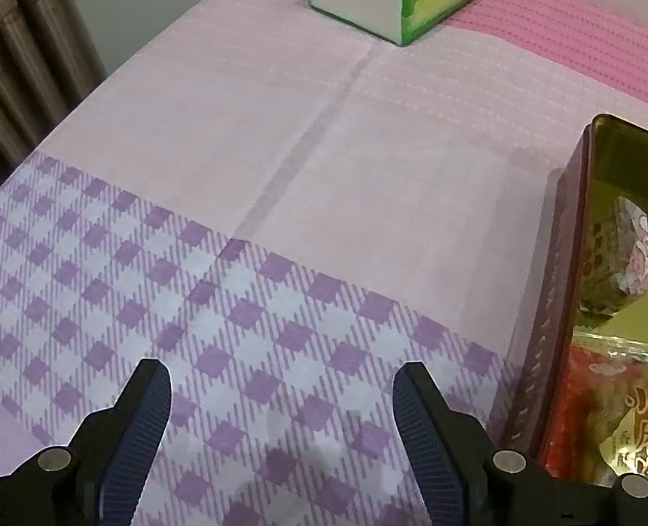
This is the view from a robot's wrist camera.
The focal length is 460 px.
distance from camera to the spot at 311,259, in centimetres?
21.9 cm
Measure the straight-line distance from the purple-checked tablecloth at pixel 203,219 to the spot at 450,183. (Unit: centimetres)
13.3 cm
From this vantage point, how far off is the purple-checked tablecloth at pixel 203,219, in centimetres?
23.5 cm
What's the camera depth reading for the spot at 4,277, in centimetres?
22.0 cm
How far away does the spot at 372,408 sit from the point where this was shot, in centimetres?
18.2 cm
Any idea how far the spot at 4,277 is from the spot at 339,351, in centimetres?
19.2 cm
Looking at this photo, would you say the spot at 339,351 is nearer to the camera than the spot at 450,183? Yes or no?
yes
